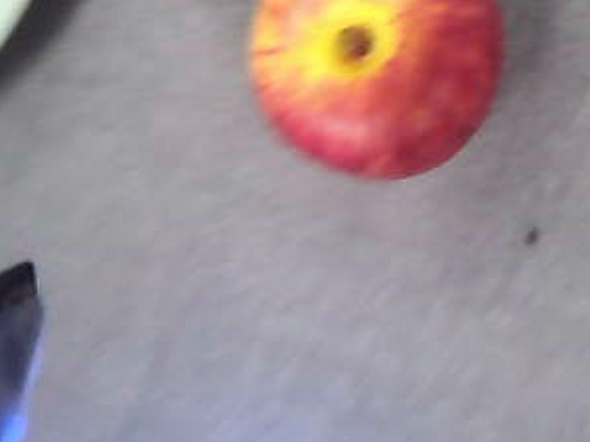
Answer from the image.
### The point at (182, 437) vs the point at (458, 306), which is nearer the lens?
the point at (182, 437)

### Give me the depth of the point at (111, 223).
303 mm

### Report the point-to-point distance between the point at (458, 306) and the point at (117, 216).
116 mm

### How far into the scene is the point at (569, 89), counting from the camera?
275 mm

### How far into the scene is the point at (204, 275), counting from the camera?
297 mm

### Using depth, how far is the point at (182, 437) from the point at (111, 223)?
223 mm

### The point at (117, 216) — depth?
303 mm

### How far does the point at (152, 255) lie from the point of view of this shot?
300 mm

